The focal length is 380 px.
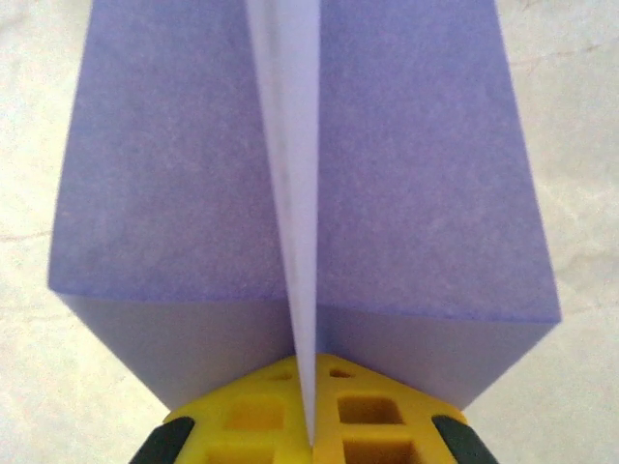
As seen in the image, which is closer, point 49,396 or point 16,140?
point 16,140

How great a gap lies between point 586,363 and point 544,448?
37 millimetres

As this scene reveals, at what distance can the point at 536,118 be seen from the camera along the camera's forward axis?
10.1cm

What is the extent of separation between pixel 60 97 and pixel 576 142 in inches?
5.78

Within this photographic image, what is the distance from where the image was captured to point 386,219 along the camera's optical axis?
6.2 cm

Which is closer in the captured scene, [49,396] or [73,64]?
[73,64]

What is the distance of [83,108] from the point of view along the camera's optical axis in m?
0.062

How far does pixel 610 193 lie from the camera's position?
0.105m

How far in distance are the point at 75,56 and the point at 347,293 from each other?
0.342ft

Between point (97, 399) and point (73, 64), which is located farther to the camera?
point (97, 399)

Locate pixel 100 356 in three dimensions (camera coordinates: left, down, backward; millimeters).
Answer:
(76, 46, -140)

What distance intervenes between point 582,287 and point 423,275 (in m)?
0.085

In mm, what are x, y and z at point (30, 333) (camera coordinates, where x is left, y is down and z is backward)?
(102, 37, -140)

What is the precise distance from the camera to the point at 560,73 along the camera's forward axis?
0.097m

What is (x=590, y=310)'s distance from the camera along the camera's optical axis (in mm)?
117

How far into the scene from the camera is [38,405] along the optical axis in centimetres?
15.1

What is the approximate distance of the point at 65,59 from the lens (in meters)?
0.107

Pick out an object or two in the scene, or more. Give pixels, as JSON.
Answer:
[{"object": "pale lavender paper plane", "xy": [193, 175]}]
